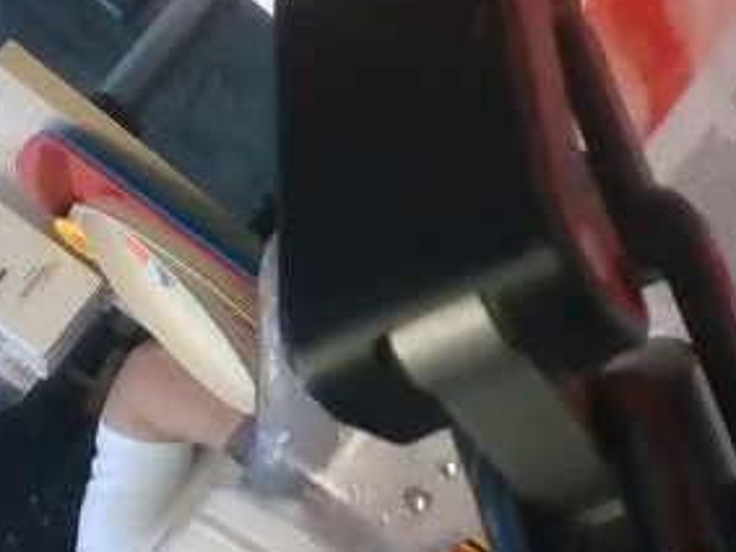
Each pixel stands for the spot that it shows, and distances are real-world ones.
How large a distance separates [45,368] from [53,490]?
3.089 m

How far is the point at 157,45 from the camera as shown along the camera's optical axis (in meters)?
1.570

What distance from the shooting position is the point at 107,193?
4.258 ft

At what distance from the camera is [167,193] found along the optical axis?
126.3 cm

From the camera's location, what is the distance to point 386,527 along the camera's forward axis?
0.224 meters

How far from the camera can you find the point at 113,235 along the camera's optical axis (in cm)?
134.7

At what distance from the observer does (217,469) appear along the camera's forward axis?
1964mm

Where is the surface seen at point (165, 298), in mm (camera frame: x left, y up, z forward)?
(176, -20, 1388)

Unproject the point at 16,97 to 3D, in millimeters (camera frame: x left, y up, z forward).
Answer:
(281, 142, 1303)

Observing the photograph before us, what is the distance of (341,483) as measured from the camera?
0.728ft

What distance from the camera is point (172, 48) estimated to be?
1.579 metres

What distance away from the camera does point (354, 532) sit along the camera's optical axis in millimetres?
222

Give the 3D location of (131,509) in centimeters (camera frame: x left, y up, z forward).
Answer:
(29.0, -28.6, 194.2)
